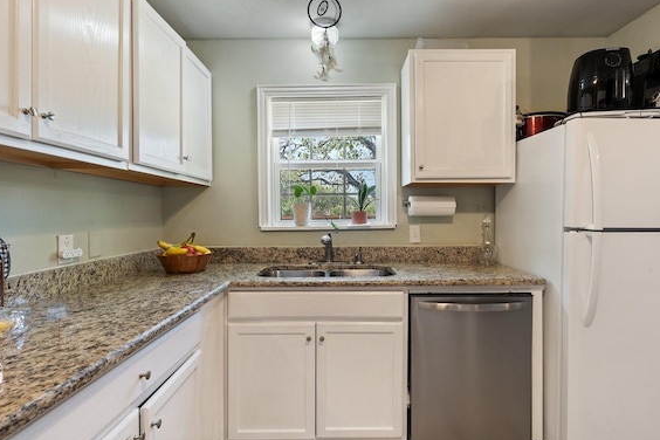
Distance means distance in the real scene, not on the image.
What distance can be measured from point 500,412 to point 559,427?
0.25m

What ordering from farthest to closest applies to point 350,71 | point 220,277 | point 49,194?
point 350,71
point 220,277
point 49,194

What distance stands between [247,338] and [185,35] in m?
1.93

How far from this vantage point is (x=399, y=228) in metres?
2.45

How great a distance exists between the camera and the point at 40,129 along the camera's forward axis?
3.45 feet

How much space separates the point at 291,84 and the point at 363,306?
152cm

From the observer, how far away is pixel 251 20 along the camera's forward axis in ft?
7.21

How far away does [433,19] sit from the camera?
217 centimetres

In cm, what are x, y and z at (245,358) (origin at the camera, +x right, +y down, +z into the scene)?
(-41, 67, 181)

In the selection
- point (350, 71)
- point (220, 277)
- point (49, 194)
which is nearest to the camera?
point (49, 194)

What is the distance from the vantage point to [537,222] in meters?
1.83

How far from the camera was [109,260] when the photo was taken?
73.0 inches

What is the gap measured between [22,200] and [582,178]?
2.22 m

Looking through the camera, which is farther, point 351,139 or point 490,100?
point 351,139

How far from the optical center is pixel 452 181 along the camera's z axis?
6.84 ft

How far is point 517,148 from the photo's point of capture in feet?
6.72

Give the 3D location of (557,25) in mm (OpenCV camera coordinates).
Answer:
(1417, -1212, 2213)

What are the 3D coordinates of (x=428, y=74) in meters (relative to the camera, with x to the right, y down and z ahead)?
(0.56, -0.82, 2.04)

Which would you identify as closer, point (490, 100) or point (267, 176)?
point (490, 100)

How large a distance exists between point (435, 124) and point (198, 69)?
1425mm

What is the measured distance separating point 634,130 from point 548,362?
1.12 metres

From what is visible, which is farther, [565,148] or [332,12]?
[332,12]

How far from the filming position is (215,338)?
1.72 metres
